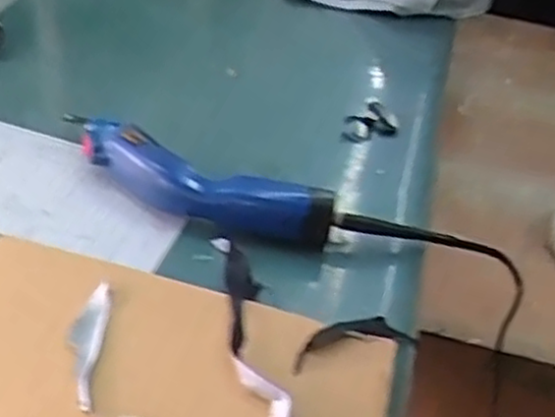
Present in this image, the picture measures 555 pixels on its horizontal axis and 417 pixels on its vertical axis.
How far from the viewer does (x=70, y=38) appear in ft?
3.450

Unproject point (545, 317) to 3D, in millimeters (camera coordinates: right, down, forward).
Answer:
(334, 136, 943)

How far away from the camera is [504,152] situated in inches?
45.07

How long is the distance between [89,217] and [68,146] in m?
0.093

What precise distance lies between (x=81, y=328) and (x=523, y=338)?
66.5 centimetres

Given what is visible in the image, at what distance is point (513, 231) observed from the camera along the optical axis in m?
0.978

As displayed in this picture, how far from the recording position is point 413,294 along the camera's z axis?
2.088 feet

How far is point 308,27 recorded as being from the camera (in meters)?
1.020

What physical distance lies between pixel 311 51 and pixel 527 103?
379mm

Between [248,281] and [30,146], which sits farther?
[30,146]

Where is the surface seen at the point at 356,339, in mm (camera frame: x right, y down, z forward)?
(51, 86, 486)

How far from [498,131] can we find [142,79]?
0.559 m

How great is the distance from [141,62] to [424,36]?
42.5 cm

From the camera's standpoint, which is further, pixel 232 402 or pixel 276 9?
pixel 276 9

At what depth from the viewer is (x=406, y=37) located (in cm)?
99.5

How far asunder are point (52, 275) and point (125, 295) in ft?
0.166

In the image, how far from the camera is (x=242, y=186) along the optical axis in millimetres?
563

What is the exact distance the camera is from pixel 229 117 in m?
1.193

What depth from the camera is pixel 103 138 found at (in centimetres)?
60.5

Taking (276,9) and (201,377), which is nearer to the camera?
(201,377)

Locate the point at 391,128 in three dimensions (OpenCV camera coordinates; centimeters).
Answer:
(11.2, -7.9, 74.0)

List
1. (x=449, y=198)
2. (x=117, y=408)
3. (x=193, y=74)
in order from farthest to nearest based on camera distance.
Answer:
1. (x=193, y=74)
2. (x=449, y=198)
3. (x=117, y=408)

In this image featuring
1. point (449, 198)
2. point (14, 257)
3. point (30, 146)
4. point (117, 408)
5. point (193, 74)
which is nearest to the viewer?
point (117, 408)
